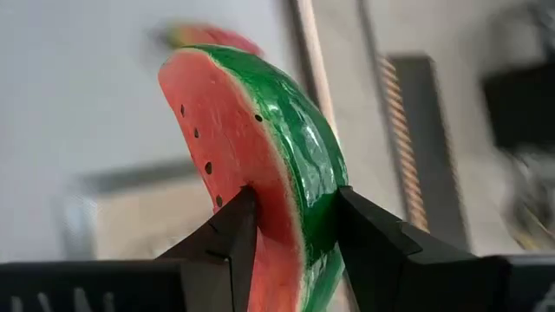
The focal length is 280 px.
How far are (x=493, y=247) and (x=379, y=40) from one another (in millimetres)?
1904

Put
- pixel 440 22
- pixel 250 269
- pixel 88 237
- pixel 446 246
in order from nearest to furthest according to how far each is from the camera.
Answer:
pixel 446 246 < pixel 250 269 < pixel 88 237 < pixel 440 22

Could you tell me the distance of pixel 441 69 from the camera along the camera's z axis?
2080 millimetres

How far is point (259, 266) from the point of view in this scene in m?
0.105

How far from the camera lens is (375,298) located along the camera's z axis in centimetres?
7.4

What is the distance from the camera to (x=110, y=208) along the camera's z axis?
1.015 feet

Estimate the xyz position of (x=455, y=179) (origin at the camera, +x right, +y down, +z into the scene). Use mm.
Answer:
(1386, 186, 2161)

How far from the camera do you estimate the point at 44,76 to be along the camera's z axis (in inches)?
11.45

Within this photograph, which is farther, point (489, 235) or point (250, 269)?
point (489, 235)

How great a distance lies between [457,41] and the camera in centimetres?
219.0

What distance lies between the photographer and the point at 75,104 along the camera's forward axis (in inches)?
11.88

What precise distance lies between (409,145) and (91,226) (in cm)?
197.9

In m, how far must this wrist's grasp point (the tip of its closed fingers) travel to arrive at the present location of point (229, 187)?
0.029

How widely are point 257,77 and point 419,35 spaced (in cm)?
229.5

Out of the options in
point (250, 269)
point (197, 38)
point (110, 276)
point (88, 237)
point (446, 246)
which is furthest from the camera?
point (197, 38)

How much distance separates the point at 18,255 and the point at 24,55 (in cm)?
20.0

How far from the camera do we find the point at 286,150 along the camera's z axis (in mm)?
88

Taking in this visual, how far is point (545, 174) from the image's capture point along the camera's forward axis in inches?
105.91

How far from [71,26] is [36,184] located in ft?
0.565

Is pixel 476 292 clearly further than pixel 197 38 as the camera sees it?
No

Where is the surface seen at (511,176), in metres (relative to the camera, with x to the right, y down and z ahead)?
(2.071, 0.182, 2.459)

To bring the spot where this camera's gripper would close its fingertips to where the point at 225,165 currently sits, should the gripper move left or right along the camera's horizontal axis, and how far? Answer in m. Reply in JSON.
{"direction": "left", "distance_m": 0.030}

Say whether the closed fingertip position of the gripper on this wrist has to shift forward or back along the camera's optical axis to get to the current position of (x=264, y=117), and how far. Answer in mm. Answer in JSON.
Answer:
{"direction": "back", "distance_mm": 19}

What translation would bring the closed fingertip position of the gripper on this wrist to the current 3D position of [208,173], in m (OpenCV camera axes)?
(-0.039, -0.011, 0.011)

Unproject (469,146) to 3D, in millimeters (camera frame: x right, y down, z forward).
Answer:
(1528, -69, 2209)

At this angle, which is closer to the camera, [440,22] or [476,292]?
[476,292]

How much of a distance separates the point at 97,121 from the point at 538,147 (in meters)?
2.852
